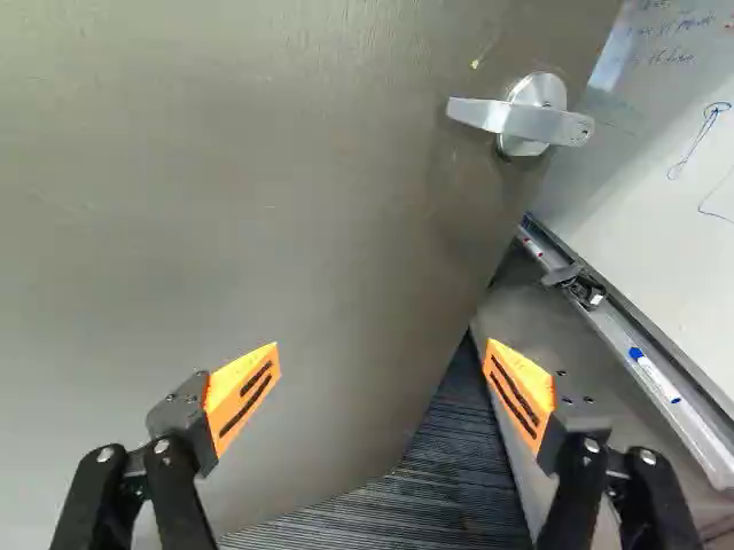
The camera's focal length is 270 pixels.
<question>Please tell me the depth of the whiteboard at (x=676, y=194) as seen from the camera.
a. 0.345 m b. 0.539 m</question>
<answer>b. 0.539 m</answer>
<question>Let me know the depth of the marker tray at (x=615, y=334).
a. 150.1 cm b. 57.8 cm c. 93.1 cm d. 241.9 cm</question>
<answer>b. 57.8 cm</answer>
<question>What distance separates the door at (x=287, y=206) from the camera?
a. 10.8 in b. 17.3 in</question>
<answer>a. 10.8 in</answer>
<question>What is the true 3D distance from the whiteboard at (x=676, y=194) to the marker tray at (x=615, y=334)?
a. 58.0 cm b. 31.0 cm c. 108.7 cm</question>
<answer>b. 31.0 cm</answer>
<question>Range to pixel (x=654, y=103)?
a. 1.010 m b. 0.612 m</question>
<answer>b. 0.612 m</answer>
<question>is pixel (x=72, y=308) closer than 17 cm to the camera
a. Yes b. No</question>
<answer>b. No</answer>
